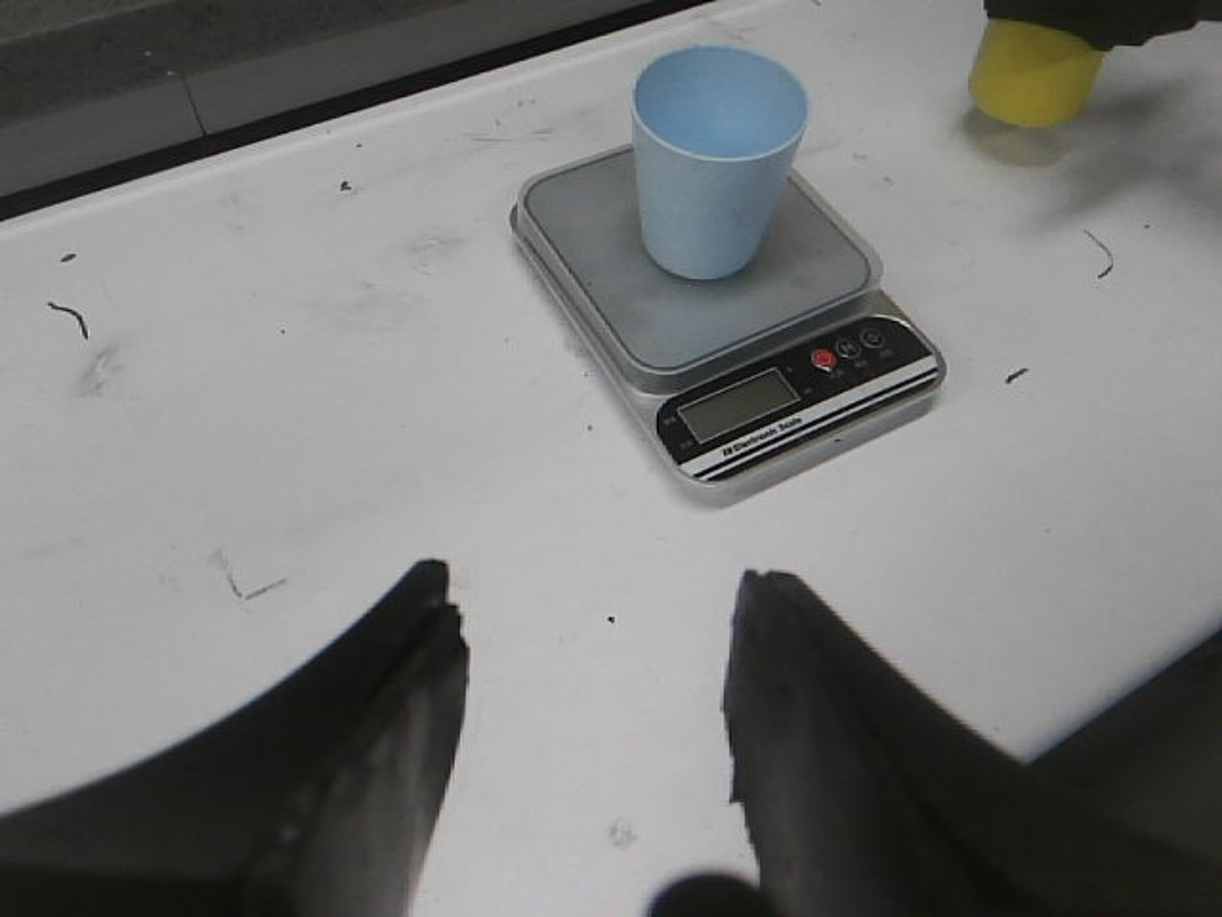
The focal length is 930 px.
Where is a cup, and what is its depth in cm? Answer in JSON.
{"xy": [718, 113], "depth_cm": 43.3}
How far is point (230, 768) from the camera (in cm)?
7.1
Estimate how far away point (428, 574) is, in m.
0.116
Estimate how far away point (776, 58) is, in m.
0.624
